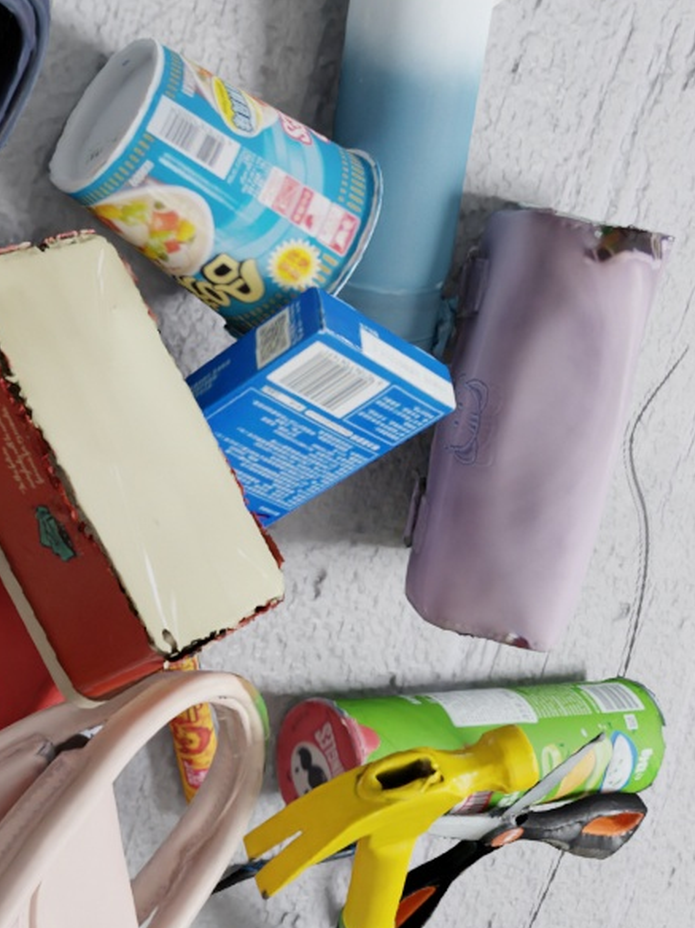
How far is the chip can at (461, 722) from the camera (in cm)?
80.8
